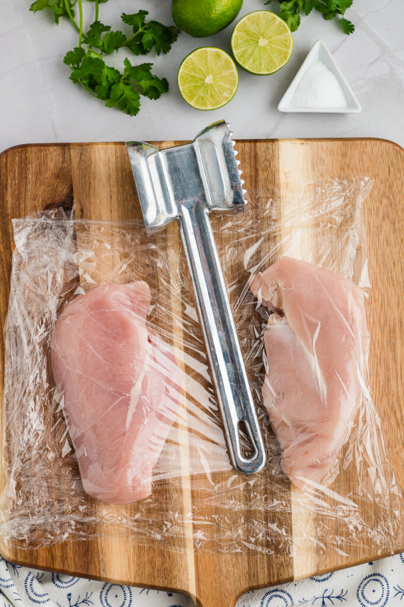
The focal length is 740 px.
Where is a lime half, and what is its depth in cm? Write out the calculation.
Pixel: (261, 42)
Edges: (254, 10), (270, 73)
Span in pixels = √((270 - 254)² + (73 - 10)²) = 65 px
Actual span ≈ 4.8 cm
Distance = focal length × actual span / span in pixels = 740 × 4.8 / 65 = 54.6 cm
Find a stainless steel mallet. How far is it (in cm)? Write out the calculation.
Pixel: (192, 208)
Edges: (182, 145), (250, 473)
Span in pixels = √((250 - 182)² + (473 - 145)²) = 335 px
Actual span ≈ 23.2 cm
Distance = focal length × actual span / span in pixels = 740 × 23.2 / 335 = 51.2 cm
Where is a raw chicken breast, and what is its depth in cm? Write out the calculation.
Pixel: (310, 362)
Edges: (308, 264), (314, 481)
Span in pixels = √((314 - 308)² + (481 - 264)²) = 217 px
Actual span ≈ 14.9 cm
Distance = focal length × actual span / span in pixels = 740 × 14.9 / 217 = 50.8 cm
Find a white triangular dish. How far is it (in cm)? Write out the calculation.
Pixel: (332, 66)
Edges: (298, 70), (360, 109)
Span in pixels = √((360 - 298)² + (109 - 70)²) = 73 px
Actual span ≈ 5.6 cm
Distance = focal length × actual span / span in pixels = 740 × 5.6 / 73 = 56.8 cm
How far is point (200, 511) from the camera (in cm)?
51.9
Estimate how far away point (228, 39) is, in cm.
57.5
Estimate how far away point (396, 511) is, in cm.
52.3
